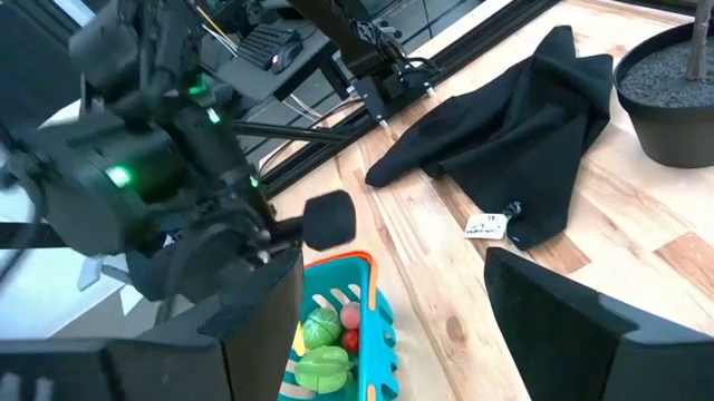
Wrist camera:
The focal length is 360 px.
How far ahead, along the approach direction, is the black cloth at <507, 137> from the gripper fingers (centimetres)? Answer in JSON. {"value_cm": 37.4}
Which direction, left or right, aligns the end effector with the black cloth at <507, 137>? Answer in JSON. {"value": "right"}
